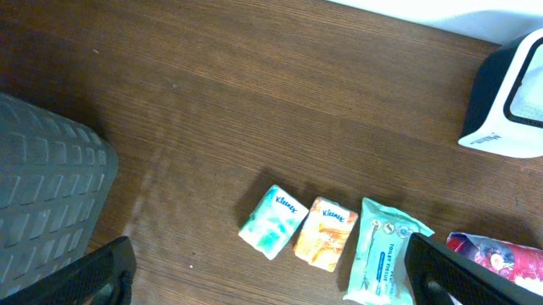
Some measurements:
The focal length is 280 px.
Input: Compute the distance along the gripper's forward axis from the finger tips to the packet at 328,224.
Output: Around 0.186 m
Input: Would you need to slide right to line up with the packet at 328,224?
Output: Yes
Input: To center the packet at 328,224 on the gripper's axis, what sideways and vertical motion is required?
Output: Right by 0.067 m and down by 0.149 m
